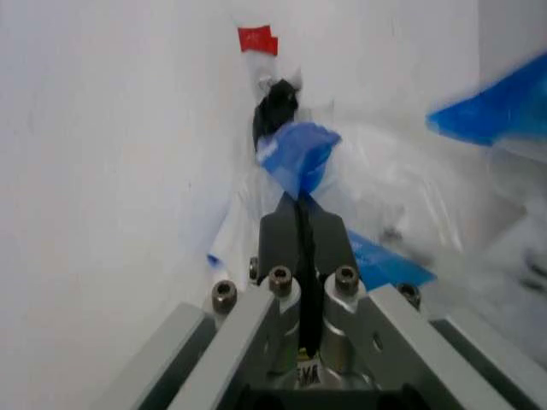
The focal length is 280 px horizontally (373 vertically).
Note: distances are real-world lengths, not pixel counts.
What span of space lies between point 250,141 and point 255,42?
0.347 ft

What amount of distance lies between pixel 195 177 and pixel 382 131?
0.34m

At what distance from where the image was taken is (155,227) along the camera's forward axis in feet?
1.18

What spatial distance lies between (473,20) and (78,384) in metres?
0.84

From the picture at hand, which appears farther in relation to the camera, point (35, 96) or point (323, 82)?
point (323, 82)

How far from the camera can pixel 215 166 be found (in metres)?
0.39

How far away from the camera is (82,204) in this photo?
0.33 meters

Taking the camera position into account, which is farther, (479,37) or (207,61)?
(479,37)

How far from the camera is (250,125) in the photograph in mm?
402

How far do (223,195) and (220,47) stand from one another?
151 millimetres

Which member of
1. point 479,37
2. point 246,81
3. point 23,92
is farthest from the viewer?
point 479,37

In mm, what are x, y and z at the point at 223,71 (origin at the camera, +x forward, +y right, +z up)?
(382, -68, 142)

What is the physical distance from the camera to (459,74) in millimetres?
576

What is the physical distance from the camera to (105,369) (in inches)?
13.68

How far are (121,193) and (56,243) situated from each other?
81mm

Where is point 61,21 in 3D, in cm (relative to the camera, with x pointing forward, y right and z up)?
(30.6, -23.6, 15.6)

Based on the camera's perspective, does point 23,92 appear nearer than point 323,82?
Yes

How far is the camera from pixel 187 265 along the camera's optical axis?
0.38 metres

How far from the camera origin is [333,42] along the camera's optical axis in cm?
44.8

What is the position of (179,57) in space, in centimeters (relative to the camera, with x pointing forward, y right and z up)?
(35.7, -12.1, 14.6)

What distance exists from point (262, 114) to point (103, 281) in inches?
10.19

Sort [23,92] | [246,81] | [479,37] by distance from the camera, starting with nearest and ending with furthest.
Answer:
[23,92]
[246,81]
[479,37]

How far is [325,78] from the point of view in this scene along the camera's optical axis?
44.6 centimetres
